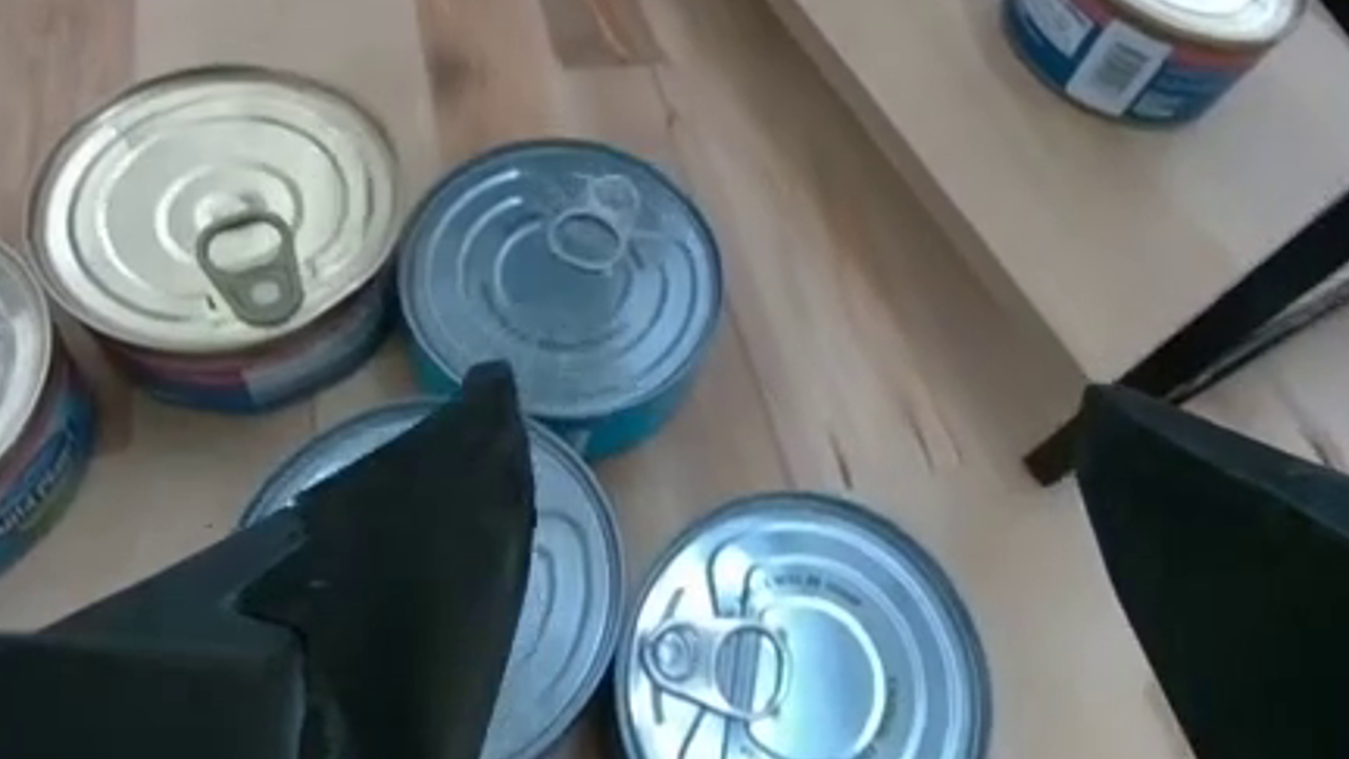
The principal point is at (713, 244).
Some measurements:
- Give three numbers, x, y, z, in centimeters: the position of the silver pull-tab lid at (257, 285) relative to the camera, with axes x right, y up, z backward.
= (-11.1, -0.9, -23.8)
